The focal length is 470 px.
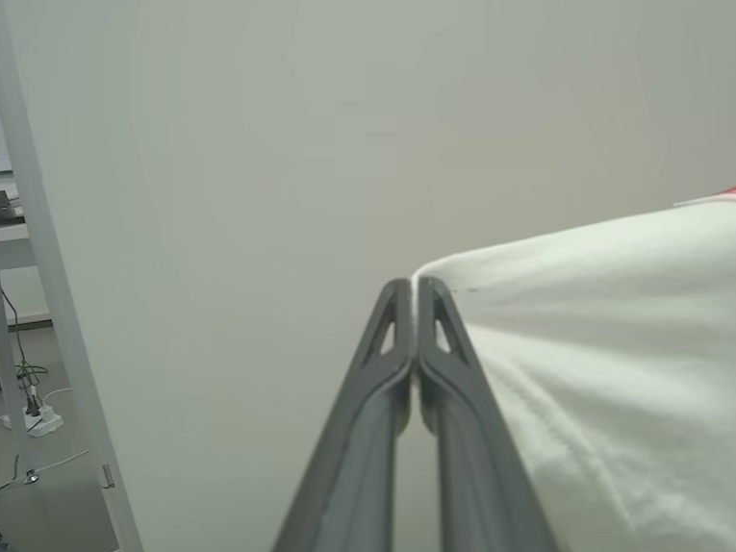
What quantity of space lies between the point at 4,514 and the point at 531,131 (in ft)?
5.024

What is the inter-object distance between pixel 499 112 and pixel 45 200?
46.6 centimetres

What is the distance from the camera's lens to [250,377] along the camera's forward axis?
1.906ft

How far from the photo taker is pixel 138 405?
0.577 meters

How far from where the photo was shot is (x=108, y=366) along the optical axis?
559 mm

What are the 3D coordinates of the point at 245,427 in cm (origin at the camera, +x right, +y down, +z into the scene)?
(-15.1, 18.8, 59.9)

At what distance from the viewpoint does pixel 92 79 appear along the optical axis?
41.6cm

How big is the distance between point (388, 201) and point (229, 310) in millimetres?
221

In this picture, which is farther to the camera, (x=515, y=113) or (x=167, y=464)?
(x=167, y=464)

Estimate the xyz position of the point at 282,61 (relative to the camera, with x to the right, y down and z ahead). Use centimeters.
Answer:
(-8.2, -20.7, 44.9)

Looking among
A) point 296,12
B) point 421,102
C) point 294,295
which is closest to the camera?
point 296,12

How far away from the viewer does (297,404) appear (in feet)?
1.959

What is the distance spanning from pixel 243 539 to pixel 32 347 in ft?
7.432

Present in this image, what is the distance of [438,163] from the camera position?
0.528 m

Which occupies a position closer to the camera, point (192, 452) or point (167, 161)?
point (167, 161)

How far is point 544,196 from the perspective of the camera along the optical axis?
560mm

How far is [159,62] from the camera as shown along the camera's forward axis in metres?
0.423
